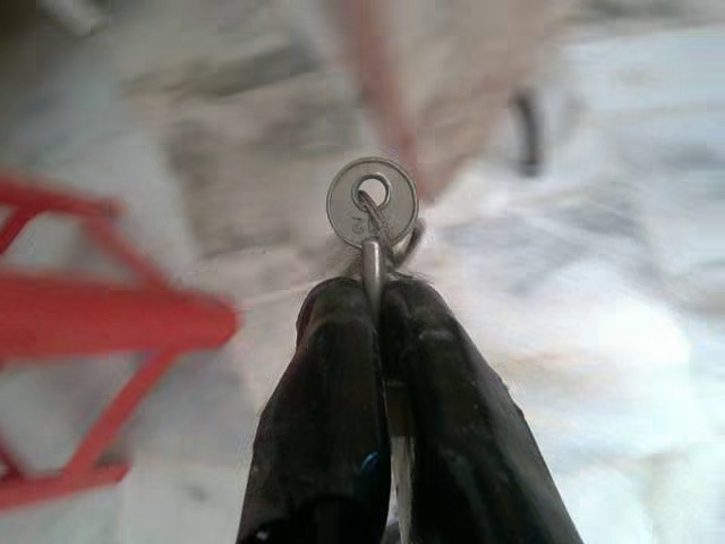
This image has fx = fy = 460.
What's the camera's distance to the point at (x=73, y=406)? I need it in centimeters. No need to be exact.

80 cm or so.

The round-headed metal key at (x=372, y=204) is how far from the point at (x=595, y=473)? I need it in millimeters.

Around 659 mm, point to point.

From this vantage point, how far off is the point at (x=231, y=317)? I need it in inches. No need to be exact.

29 in.

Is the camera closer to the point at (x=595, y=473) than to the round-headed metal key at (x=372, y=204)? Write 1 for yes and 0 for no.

0

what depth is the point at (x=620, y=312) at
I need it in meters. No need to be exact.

The point at (x=620, y=312) sits about 0.64 m away.

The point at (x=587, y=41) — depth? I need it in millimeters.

Looks like 810 mm.

